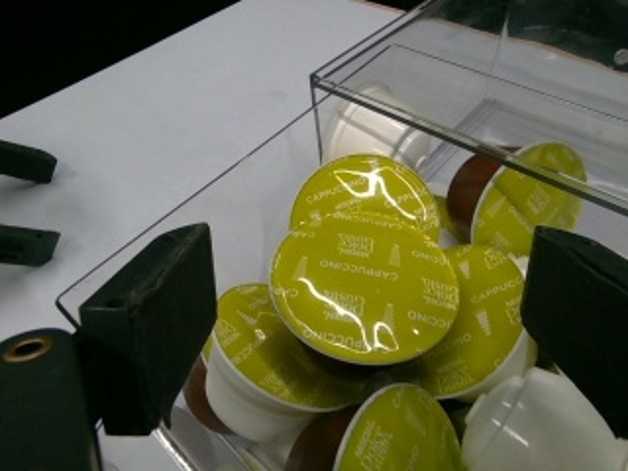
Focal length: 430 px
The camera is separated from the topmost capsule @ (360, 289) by 116 mm.
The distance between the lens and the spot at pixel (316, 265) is 122 mm.
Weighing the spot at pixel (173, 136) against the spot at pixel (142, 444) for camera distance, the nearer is the spot at pixel (142, 444).
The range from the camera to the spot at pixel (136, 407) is 66 mm.
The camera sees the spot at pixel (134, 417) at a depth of 67 mm.
